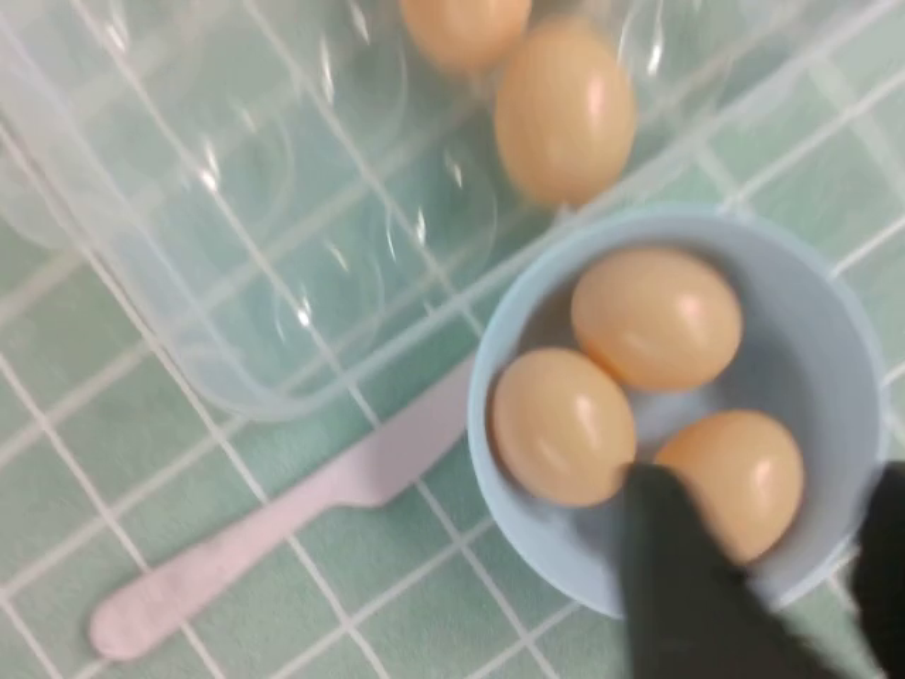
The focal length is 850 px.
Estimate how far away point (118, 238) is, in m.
0.30
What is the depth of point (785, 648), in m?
0.07
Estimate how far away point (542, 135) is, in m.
0.25
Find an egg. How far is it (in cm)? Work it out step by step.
Location: (655, 311)
Edge pixels: (571, 318), (741, 318)
Span in pixels = 741 - 571 = 170 px
Real span ≈ 4.9 cm
Depth = focal length × real span / span in pixels = 850 × 4.9 / 170 = 24.5 cm
